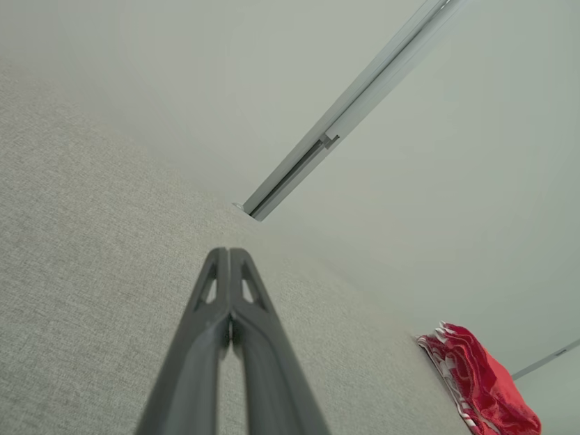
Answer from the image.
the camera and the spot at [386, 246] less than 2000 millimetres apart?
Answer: Yes.
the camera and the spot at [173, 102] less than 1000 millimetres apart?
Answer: Yes.
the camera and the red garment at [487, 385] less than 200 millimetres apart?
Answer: No.
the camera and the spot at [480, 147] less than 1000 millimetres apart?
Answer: Yes.
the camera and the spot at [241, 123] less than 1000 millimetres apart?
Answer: Yes.
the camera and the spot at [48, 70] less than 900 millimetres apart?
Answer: Yes.
